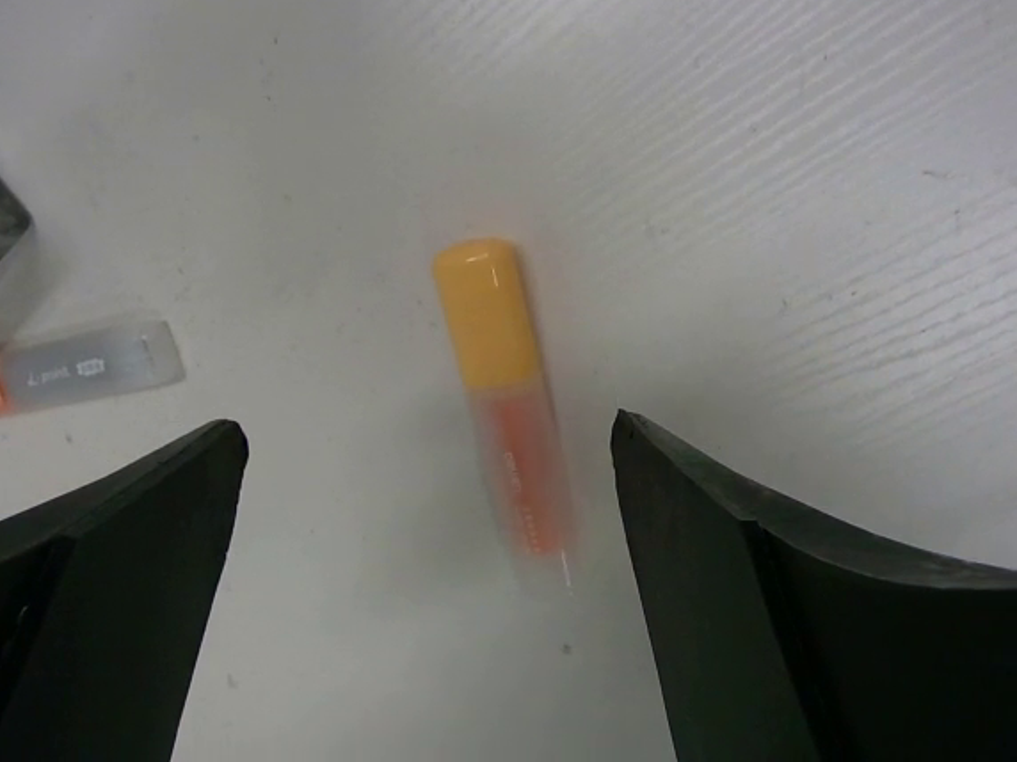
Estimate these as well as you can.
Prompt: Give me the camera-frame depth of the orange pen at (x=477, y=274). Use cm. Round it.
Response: Roughly 20cm.

